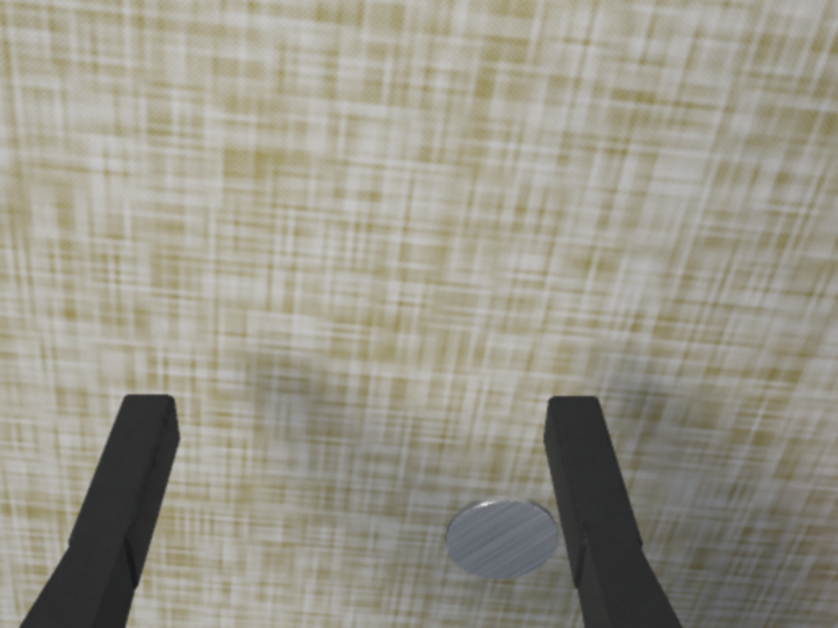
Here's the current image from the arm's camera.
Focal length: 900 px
Pointing the fingers straight at the point at (274, 430) calls for a shift of 0.8 inches left and 1.2 inches down.
Pointing the fingers straight at the coin near (501, 537) calls for a shift of 1.2 inches right and 2.4 inches down.
Pointing the fingers straight at the point at (629, 61) calls for a shift of 1.7 inches right and 1.9 inches up.
Pointing the fingers straight at the point at (45, 525) calls for a shift of 2.9 inches left and 2.3 inches down.
Along the gripper's pointing direction, the coin near (501, 537) lies ahead of the fingertips by 1.2 inches.
The fingertips would draw even with the point at (274, 430) after a forward move of 1.3 inches.
